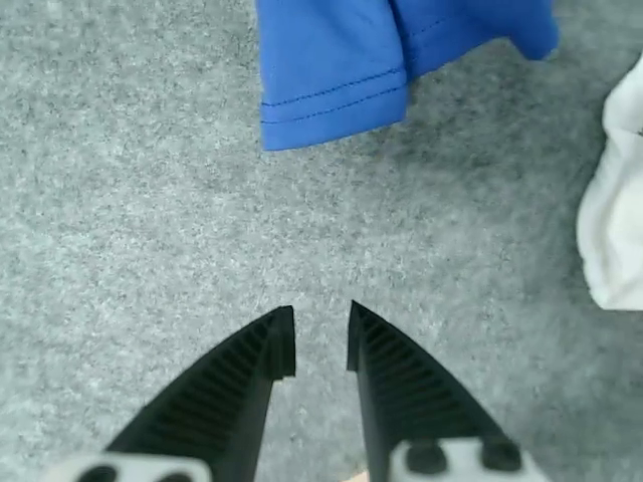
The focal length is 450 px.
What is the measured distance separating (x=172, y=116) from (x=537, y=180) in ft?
0.50

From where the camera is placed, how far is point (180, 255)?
20.2 cm

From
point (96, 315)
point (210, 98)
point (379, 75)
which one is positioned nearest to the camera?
point (379, 75)

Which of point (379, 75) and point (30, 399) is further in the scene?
point (30, 399)

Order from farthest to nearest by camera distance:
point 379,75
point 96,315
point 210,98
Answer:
1. point 96,315
2. point 210,98
3. point 379,75

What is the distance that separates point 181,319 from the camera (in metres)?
0.21

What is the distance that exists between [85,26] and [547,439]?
0.28 metres

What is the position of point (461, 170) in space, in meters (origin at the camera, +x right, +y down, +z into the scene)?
(0.059, -0.030, 0.189)

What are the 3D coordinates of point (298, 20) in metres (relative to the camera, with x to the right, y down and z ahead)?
(-0.007, -0.074, 0.151)

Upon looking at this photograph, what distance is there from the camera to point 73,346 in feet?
0.71

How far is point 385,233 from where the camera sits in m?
0.20

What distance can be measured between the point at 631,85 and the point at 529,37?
2.18 inches

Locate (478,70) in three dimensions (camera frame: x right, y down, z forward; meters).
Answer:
(0.062, -0.067, 0.177)

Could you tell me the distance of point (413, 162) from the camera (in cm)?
18.8

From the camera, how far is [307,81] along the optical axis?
161mm

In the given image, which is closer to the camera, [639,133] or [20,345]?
[639,133]

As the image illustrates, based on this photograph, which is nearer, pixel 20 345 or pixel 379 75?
pixel 379 75

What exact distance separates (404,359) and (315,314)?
10.5 centimetres

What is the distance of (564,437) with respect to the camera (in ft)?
0.74

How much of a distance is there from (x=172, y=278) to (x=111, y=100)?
7.9cm

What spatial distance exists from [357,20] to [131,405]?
20.2 centimetres

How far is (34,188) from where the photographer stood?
19.5 centimetres

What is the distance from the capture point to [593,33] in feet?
0.56
